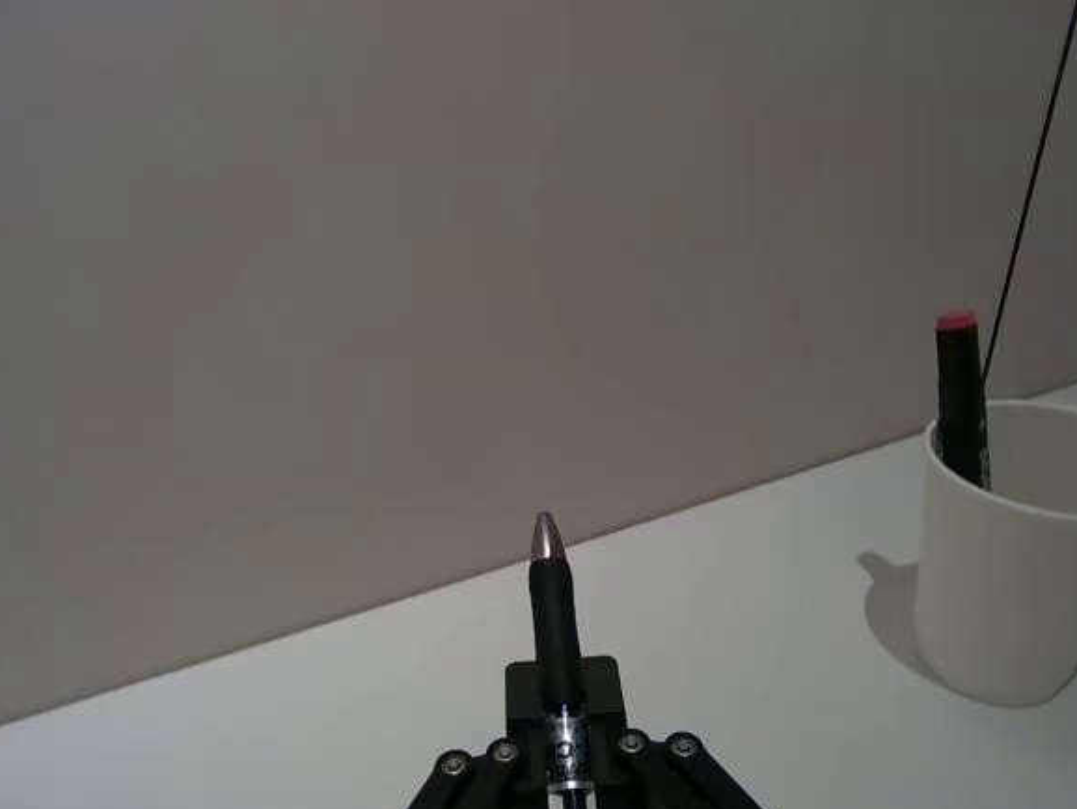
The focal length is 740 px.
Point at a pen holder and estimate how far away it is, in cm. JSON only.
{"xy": [1022, 576], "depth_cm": 27.4}
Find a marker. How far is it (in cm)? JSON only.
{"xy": [960, 368], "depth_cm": 29.9}
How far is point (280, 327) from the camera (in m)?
0.315
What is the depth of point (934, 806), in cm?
27.6
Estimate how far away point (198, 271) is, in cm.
29.2
